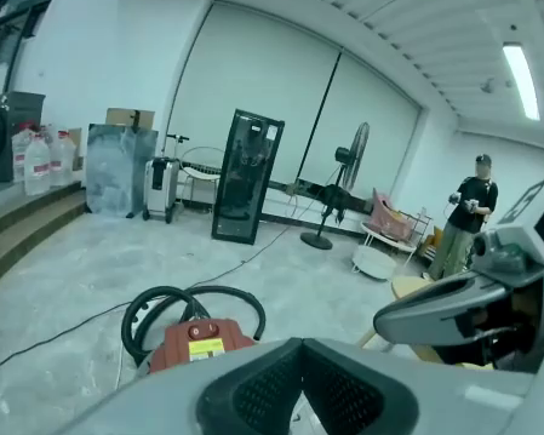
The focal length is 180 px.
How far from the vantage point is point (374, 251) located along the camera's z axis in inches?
71.79

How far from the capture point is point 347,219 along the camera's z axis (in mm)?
2729

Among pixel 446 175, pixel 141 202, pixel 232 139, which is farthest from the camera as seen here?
pixel 446 175

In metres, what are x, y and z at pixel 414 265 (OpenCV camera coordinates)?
(2.121, 0.666, 2.150)

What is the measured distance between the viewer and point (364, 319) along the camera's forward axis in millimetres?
995

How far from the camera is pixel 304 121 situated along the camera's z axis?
238.7cm

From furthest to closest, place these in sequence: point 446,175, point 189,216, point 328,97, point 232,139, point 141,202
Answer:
point 446,175 > point 328,97 > point 189,216 > point 141,202 > point 232,139

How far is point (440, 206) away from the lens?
108.60 inches

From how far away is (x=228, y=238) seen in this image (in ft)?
5.371

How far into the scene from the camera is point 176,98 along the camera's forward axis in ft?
6.519

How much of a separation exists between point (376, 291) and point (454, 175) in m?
3.198

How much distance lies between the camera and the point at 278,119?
2323mm

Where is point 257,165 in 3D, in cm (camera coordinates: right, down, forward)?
(-12.0, -42.0, 148.6)

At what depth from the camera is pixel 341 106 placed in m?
2.372

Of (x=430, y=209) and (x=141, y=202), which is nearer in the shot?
(x=141, y=202)

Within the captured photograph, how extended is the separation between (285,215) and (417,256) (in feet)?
8.144

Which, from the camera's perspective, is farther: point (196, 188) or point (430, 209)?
point (430, 209)

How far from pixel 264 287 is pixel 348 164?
1.552 metres

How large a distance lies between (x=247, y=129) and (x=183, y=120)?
123.9 cm

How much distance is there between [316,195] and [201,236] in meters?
1.781

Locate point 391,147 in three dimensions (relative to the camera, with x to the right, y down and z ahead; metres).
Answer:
(2.001, -1.292, 2.708)

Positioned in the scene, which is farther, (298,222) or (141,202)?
(298,222)

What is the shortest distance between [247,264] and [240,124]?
106.8cm
